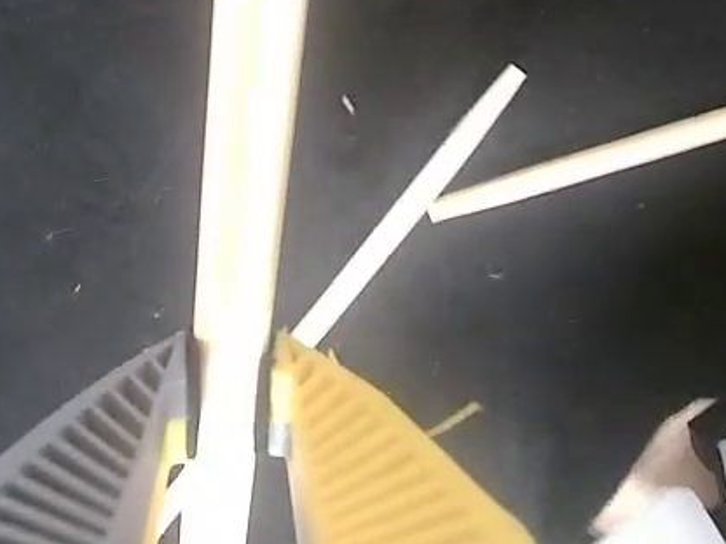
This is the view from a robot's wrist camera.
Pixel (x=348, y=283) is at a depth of 0.188 meters.
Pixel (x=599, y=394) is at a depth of 0.201 meters.
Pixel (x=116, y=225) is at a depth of 0.182 meters.
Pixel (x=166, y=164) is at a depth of 0.176 meters.
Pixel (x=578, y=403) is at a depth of 0.202 meters.
